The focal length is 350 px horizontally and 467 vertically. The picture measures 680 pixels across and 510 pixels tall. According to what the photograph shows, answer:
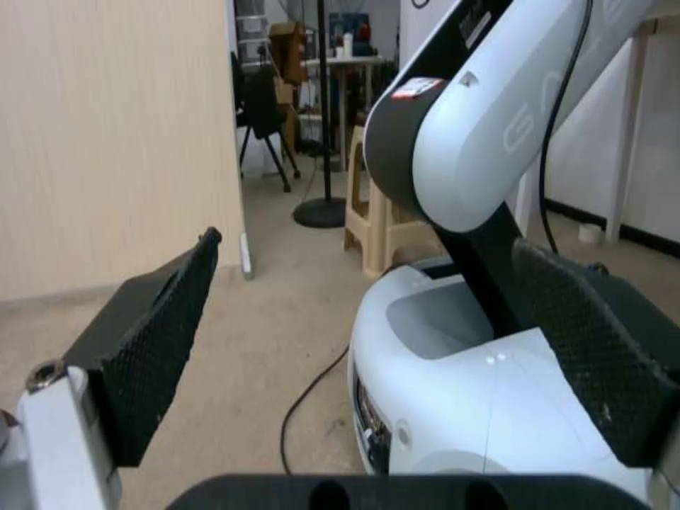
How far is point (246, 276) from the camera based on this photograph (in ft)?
4.299

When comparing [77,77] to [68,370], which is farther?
[77,77]

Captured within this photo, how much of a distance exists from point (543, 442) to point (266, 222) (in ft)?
5.351

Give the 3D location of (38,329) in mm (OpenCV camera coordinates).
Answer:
(-935, 176, 1053)

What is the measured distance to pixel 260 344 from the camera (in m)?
0.977

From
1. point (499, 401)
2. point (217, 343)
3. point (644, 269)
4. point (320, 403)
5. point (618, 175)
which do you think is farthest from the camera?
point (618, 175)

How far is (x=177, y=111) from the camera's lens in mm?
1220

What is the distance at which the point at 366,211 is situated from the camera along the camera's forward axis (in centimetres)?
143.2

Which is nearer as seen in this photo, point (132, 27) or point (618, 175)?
point (132, 27)

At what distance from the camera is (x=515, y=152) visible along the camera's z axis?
1.256 feet

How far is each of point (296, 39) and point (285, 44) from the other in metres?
0.196

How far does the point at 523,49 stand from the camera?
36.5cm

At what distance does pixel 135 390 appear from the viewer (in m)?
0.083

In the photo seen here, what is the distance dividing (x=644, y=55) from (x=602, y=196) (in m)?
0.440

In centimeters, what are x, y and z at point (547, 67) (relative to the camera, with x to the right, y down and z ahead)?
(22.2, -15.0, 36.7)

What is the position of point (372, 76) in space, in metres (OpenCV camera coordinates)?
(0.419, -1.762, 4.545)

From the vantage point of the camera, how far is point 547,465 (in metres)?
0.380

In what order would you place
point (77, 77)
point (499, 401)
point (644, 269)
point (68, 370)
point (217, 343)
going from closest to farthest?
point (68, 370) < point (499, 401) < point (217, 343) < point (77, 77) < point (644, 269)

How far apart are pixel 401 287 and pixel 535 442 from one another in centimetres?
32.8

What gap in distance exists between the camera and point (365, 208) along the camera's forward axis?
146.4cm

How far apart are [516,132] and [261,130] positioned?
79.50 inches

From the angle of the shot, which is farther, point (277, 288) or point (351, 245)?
point (351, 245)

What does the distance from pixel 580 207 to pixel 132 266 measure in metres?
1.980
